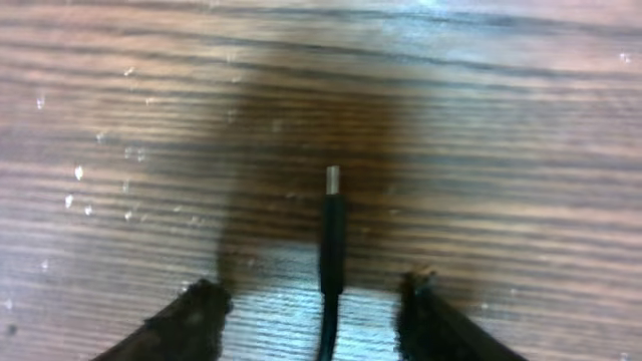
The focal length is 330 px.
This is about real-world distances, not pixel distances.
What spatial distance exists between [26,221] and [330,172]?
0.340ft

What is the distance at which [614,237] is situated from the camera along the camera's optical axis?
0.09 meters

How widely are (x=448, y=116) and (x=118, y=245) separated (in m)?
0.11

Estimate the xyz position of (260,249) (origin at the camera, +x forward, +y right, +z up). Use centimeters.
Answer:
(10.0, -1.8, -2.2)

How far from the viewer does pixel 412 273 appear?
96 millimetres

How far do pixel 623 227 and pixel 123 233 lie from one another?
146mm

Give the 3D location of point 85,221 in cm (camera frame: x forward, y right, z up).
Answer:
(10.5, -7.6, -1.4)

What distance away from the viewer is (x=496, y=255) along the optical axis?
92 millimetres

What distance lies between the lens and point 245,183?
0.10m

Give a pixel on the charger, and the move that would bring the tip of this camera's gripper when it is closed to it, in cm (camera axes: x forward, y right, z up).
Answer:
(331, 236), offset (-0.2, 0.4, 1.9)

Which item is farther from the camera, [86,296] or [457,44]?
[86,296]

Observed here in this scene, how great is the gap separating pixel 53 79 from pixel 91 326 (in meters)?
0.09

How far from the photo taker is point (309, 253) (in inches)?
3.88

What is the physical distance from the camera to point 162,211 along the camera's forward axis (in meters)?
0.10

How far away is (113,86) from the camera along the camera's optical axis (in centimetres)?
9.3

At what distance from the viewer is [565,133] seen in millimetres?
83

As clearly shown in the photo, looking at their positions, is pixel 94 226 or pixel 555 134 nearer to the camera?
pixel 555 134
